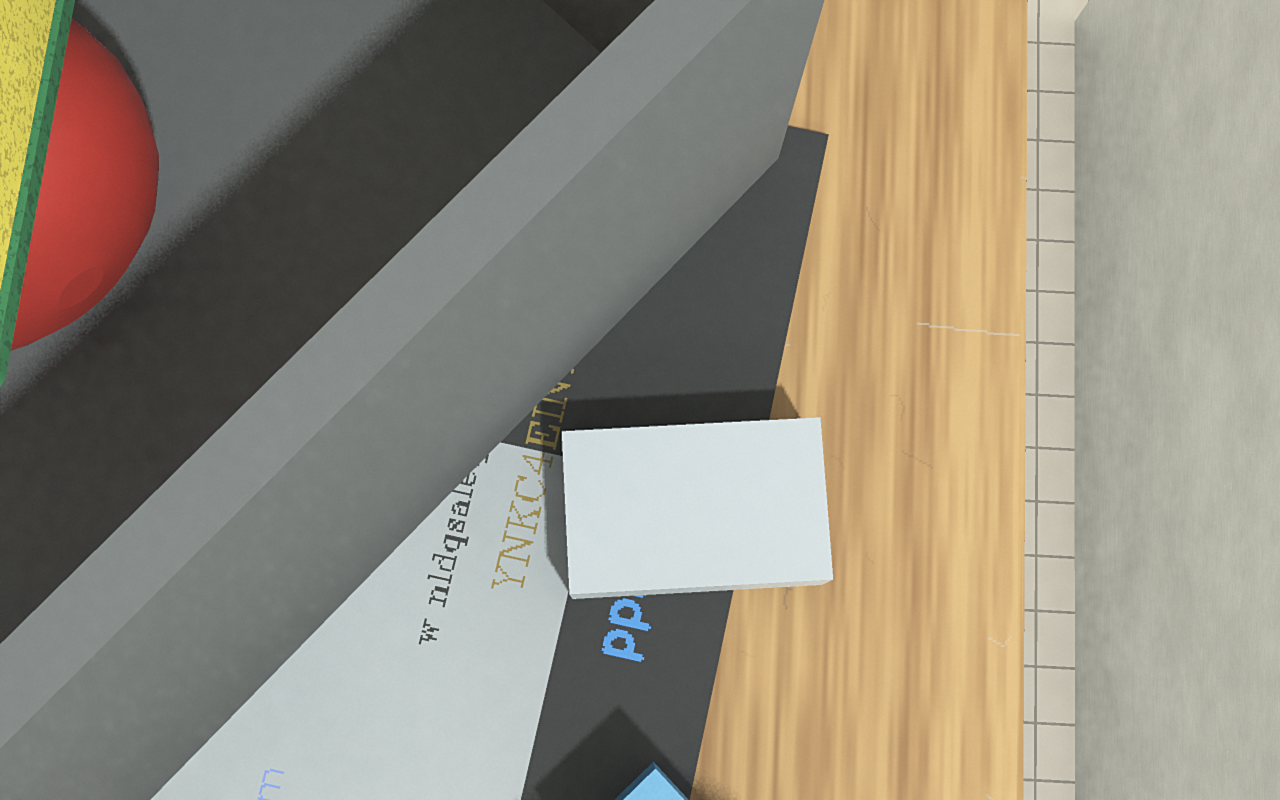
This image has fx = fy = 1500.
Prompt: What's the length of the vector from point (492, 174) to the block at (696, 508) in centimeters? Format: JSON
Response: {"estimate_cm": 11.4}

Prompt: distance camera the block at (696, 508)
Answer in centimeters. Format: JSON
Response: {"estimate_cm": 31.8}

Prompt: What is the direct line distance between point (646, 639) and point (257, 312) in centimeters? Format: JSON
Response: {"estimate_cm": 11.5}

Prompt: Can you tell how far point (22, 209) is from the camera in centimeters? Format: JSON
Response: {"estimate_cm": 24.9}

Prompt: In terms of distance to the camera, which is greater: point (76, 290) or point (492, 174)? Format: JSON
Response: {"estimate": "point (76, 290)"}

